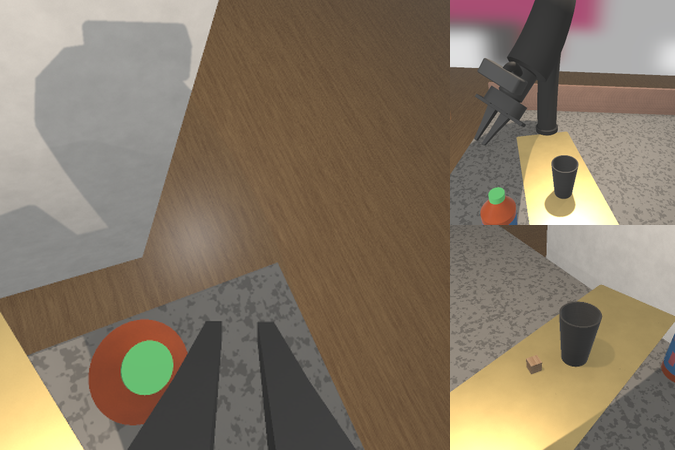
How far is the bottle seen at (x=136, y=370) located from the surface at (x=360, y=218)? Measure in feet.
5.7 ft.
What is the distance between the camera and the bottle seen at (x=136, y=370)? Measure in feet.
0.6 ft.
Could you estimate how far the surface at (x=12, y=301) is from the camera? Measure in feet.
3.6 ft.
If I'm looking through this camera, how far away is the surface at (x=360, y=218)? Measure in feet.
5.7 ft.
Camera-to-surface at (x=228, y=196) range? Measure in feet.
5.0 ft.
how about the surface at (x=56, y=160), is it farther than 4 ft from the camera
No.
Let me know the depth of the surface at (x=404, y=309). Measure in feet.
5.2 ft.
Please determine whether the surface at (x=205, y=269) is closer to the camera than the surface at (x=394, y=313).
Yes.
